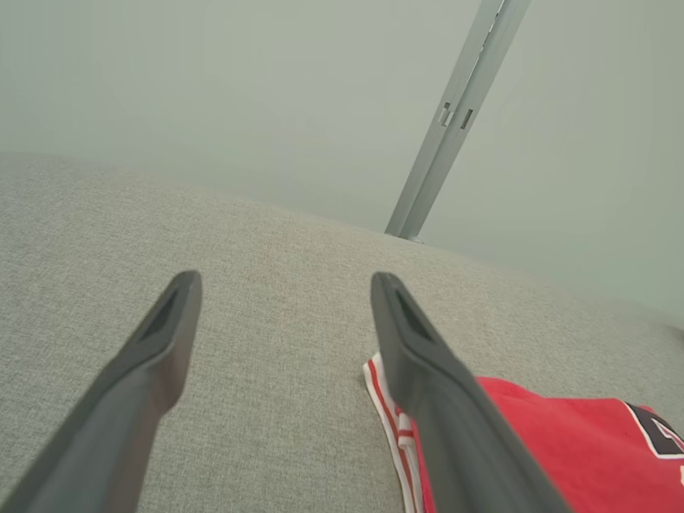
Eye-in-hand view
the spot at pixel <166, 312> distance to camera (mm): 90
estimated 3D distance, the spot at pixel <456, 401> to the spot at pixel <672, 274> (mm): 1042
the spot at pixel <164, 487> vs the spot at pixel <353, 248> nearer camera: spot at pixel <164, 487>
depth to the spot at pixel <672, 274> (mm): 914
the spot at pixel <456, 401> z-depth (mm): 77
the spot at pixel <224, 123> camera range (mm): 686
range to the spot at pixel <315, 460> (mm): 219
